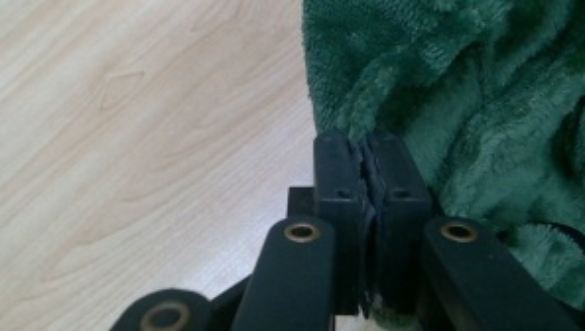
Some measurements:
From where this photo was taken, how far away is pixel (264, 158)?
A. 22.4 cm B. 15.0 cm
A
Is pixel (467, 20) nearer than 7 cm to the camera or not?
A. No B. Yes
A
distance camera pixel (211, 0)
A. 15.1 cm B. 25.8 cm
B
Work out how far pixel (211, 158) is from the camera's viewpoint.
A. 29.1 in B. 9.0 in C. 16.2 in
B
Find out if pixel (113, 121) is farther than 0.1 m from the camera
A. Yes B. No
A
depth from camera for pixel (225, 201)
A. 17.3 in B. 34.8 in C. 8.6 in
C
